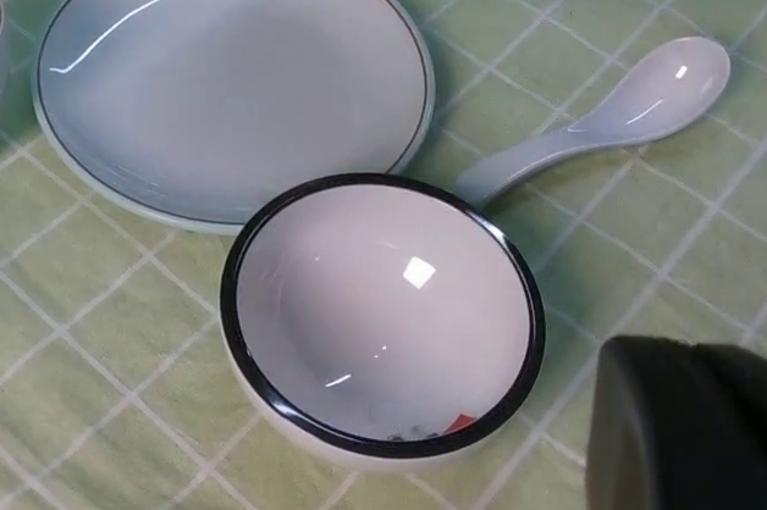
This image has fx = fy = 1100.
how wide would u say the bowl at (381, 299) is
Round it.
Answer: The physical width of the bowl at (381, 299) comes out to 11 cm.
Of the bowl at (381, 299) and the plate at (235, 70), which is a longer way from the camera?
Answer: Out of the bowl at (381, 299) and the plate at (235, 70), the one further from the camera is the plate.
